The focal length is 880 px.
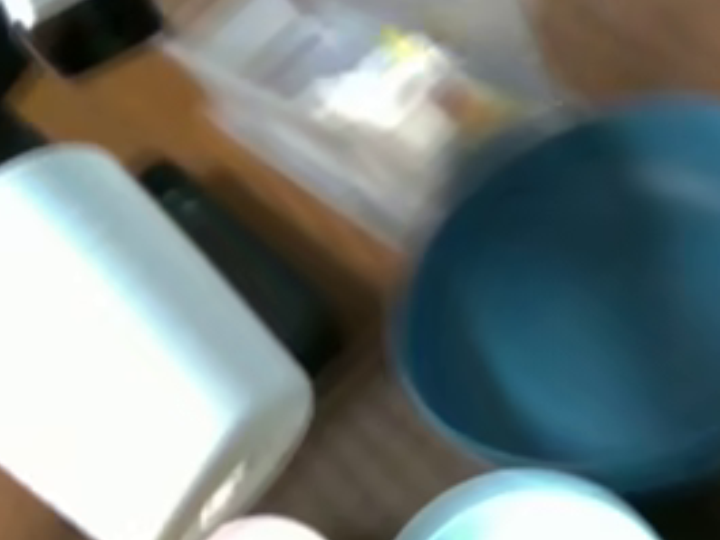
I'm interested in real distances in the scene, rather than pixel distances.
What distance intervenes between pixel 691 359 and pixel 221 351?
10.36 inches

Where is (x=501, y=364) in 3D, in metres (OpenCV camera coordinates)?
(0.069, 0.046, 0.439)

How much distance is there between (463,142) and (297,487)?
0.23 meters

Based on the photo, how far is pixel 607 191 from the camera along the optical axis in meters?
0.46

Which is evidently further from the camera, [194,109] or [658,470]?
[194,109]

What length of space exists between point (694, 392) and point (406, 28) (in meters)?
0.35

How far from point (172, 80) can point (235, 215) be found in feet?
0.85

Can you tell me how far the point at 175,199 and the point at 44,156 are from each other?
0.47 metres

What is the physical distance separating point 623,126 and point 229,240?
0.29 m

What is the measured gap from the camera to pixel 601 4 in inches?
23.00

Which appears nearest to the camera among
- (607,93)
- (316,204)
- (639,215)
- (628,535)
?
(628,535)

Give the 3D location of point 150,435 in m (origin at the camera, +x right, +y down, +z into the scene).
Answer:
(-0.045, 0.036, 0.192)

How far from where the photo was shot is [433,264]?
0.46 meters

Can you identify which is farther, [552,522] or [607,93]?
[607,93]

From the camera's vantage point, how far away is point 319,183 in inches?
24.13

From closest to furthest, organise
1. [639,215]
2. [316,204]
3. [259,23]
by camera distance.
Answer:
1. [639,215]
2. [316,204]
3. [259,23]

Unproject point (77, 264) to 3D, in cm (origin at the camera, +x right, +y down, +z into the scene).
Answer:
(-6.2, -0.1, 19.3)

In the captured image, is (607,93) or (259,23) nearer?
(607,93)

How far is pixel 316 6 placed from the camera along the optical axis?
72.8 cm

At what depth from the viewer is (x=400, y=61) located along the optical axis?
0.58 metres

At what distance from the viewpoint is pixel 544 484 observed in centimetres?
34.8

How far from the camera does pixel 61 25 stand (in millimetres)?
261

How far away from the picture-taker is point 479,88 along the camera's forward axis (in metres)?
0.55
